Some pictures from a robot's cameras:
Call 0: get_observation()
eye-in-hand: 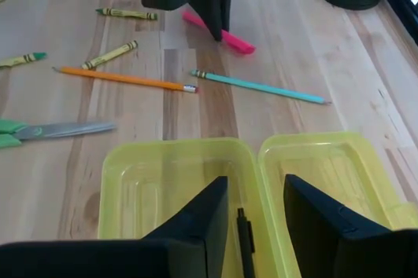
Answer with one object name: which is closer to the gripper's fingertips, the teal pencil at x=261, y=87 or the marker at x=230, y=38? teal pencil
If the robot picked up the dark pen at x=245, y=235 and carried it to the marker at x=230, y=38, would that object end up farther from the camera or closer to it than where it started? farther
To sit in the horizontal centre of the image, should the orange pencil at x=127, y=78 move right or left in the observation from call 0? right
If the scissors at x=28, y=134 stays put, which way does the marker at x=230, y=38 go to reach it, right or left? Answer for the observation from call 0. left
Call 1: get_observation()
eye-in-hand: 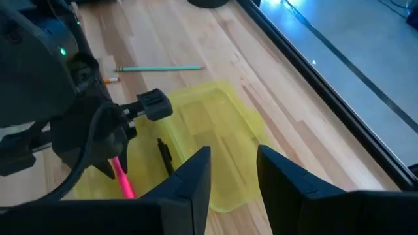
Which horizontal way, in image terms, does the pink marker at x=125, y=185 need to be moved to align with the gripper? right
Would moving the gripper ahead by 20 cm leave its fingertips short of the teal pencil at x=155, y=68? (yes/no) Yes
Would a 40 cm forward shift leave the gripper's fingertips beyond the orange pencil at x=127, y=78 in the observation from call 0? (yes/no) Yes
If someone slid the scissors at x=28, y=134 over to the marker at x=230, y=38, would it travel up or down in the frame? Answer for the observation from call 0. up
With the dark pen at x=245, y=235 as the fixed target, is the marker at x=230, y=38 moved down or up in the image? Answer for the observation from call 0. down
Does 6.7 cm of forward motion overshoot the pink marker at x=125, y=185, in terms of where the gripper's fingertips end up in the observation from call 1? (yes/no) No
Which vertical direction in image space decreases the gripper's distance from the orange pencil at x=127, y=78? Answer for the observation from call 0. up
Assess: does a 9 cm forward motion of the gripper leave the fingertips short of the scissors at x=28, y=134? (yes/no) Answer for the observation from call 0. Yes
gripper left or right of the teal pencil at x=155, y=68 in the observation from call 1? right
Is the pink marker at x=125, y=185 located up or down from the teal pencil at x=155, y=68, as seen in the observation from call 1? down
